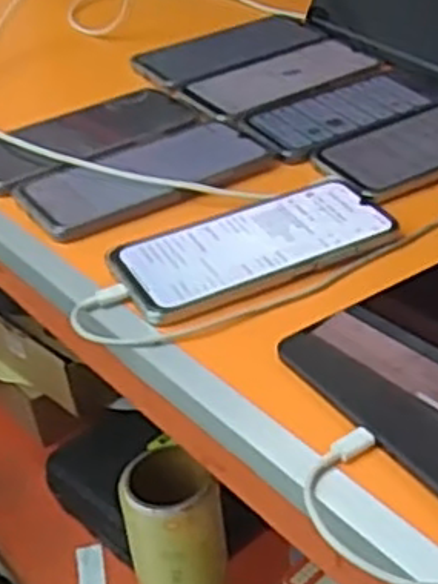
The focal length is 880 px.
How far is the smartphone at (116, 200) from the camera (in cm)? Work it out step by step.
Edges: (30, 217), (256, 142)
True span across the line of sight ~ 16.8 cm
Span in pixels = sqrt((256 - 30)**2 + (217 - 142)**2) = 238 px
Distance = focal length * true span / span in pixels = 880 * 16.8 / 238 = 62.1 cm
